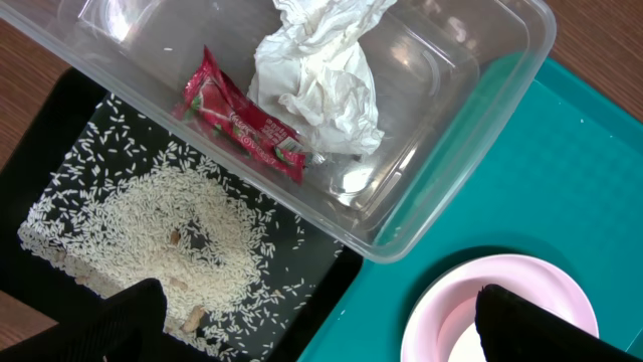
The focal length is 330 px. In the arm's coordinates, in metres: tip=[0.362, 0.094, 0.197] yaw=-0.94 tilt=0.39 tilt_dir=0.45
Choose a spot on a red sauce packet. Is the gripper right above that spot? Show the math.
Red sauce packet: pixel (215, 99)
Spot straight below the gripper: (308, 225)
Error right in the picture ≈ -0.072 m
Error up in the picture ≈ 0.086 m
Picture right, in the arm's axes = (cos(yaw), sin(yaw)) = (cos(-0.94), sin(-0.94)) = (0.590, -0.808)
Picture up, in the arm's axes = (-sin(yaw), cos(yaw)) = (0.808, 0.590)
Move = error right * picture right + error up * picture up = -0.072 * (0.590, -0.808) + 0.086 * (0.808, 0.590) = (0.027, 0.109) m
New position = tip + move = (0.362, 0.094) + (0.027, 0.109) = (0.389, 0.203) m
Length of the move = sqrt(0.027^2 + 0.109^2) = 0.112 m
Lined up (within 0.02 m)? 0.112 >= 0.02, so no
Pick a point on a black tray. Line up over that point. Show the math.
Black tray: pixel (38, 285)
Spot straight below the gripper: (308, 225)
Error right in the picture ≈ -0.235 m
Error up in the picture ≈ -0.073 m
Picture right, in the arm's axes = (cos(yaw), sin(yaw)) = (cos(-0.94), sin(-0.94)) = (0.590, -0.808)
Picture up, in the arm's axes = (-sin(yaw), cos(yaw)) = (0.808, 0.590)
Move = error right * picture right + error up * picture up = -0.235 * (0.590, -0.808) + (-0.073) * (0.808, 0.590) = (-0.198, 0.147) m
New position = tip + move = (0.362, 0.094) + (-0.198, 0.147) = (0.164, 0.241) m
Length of the move = sqrt((-0.198)^2 + 0.147^2) = 0.247 m
Already lined up (within 0.02 m)? 0.247 >= 0.02, so no
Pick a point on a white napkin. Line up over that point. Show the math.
White napkin: pixel (311, 85)
Spot straight below the gripper: (308, 225)
Error right in the picture ≈ 0.003 m
Error up in the picture ≈ 0.097 m
Picture right, in the arm's axes = (cos(yaw), sin(yaw)) = (cos(-0.94), sin(-0.94)) = (0.590, -0.808)
Picture up, in the arm's axes = (-sin(yaw), cos(yaw)) = (0.808, 0.590)
Move = error right * picture right + error up * picture up = 0.003 * (0.590, -0.808) + 0.097 * (0.808, 0.590) = (0.080, 0.055) m
New position = tip + move = (0.362, 0.094) + (0.080, 0.055) = (0.442, 0.149) m
Length of the move = sqrt(0.080^2 + 0.055^2) = 0.097 m
Already lined up (within 0.02 m)? 0.097 >= 0.02, so no
